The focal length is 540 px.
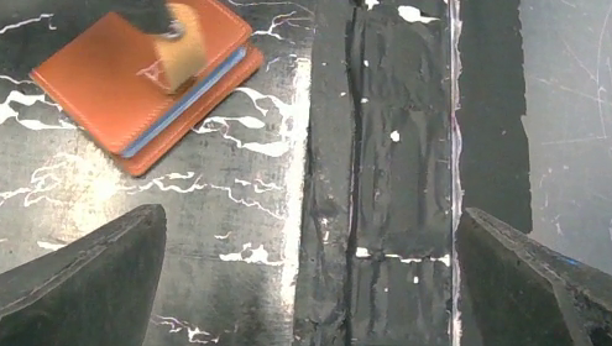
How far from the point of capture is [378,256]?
325 mm

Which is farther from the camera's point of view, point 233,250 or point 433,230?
point 433,230

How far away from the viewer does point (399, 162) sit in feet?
1.12

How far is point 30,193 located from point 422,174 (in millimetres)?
229

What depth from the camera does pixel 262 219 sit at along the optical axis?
1.024 feet

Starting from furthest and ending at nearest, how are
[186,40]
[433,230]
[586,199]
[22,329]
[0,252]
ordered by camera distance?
1. [586,199]
2. [433,230]
3. [0,252]
4. [186,40]
5. [22,329]

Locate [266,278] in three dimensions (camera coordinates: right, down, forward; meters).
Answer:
(-0.022, 0.060, 0.305)

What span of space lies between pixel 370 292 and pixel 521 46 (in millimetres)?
207

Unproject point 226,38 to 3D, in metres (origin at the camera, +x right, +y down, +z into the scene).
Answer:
(-0.045, -0.076, 0.301)

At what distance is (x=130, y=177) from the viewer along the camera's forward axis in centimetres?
30.1

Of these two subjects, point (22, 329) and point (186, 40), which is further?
point (186, 40)

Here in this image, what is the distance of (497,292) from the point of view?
0.12m

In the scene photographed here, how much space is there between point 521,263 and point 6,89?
0.954 ft

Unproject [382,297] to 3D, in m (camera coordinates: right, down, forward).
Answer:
(0.046, 0.074, 0.321)

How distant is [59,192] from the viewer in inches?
11.47

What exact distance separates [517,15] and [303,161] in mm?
198

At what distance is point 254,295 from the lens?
301 millimetres

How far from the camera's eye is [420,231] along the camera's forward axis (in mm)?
334

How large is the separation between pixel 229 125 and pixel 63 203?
0.329ft

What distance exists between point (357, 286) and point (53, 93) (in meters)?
0.20

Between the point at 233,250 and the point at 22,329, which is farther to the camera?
the point at 233,250

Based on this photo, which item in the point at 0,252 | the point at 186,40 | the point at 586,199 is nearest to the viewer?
the point at 186,40

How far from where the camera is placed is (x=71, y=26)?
312mm
